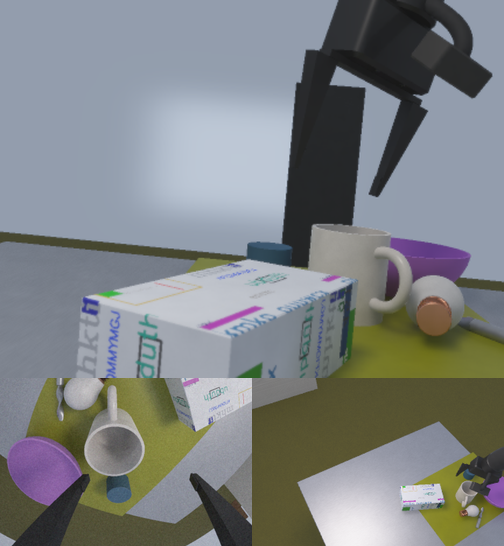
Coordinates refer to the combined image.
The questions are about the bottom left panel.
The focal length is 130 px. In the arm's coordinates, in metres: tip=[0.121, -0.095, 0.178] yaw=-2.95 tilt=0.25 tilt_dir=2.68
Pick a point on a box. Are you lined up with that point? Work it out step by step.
Box: pixel (212, 388)
Where the gripper would land: (125, 430)
Offset right in the picture ≈ 0.114 m
Offset up in the picture ≈ 0.078 m
Picture right, in the arm's axes = (cos(yaw), sin(yaw)) = (cos(-2.95), sin(-2.95)) = (-0.982, -0.190)
Picture up, in the arm's axes = (-sin(yaw), cos(yaw)) = (0.190, -0.982)
Move = offset right · picture right + offset up · picture up = 0.114 · (-0.982, -0.190) + 0.078 · (0.190, -0.982) = (-0.097, -0.098) m
Target = tip + move = (0.121, -0.095) + (-0.097, -0.098) = (0.024, -0.193) m
Length of the move = √((-0.097)² + (-0.098)²) = 0.138 m
Lined up (within 0.02 m)? 0.138 ≥ 0.02, so no
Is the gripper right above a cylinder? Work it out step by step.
Cylinder: pixel (118, 488)
Where the gripper would land: (125, 430)
Offset right in the picture ≈ -0.024 m
Offset up in the picture ≈ -0.093 m
Picture right, in the arm's axes = (cos(yaw), sin(yaw)) = (cos(-2.95), sin(-2.95)) = (-0.982, -0.190)
Picture up, in the arm's axes = (-sin(yaw), cos(yaw)) = (0.190, -0.982)
Move = offset right · picture right + offset up · picture up = -0.024 · (-0.982, -0.190) + (-0.093) · (0.190, -0.982) = (0.006, 0.096) m
Target = tip + move = (0.121, -0.095) + (0.006, 0.096) = (0.127, 0.001) m
Length of the move = √(0.006² + 0.096²) = 0.096 m
Lined up (within 0.02 m)? 0.096 ≥ 0.02, so no
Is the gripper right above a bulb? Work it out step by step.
Bulb: pixel (87, 386)
Where the gripper would land: (125, 430)
Offset right in the picture ≈ -0.046 m
Offset up in the picture ≈ 0.077 m
Picture right, in the arm's axes = (cos(yaw), sin(yaw)) = (cos(-2.95), sin(-2.95)) = (-0.982, -0.190)
Picture up, in the arm's axes = (-sin(yaw), cos(yaw)) = (0.190, -0.982)
Move = offset right · picture right + offset up · picture up = -0.046 · (-0.982, -0.190) + 0.077 · (0.190, -0.982) = (0.060, -0.067) m
Target = tip + move = (0.121, -0.095) + (0.060, -0.067) = (0.181, -0.162) m
Length of the move = √(0.060² + (-0.067)²) = 0.090 m
Lined up (within 0.02 m)? 0.090 ≥ 0.02, so no
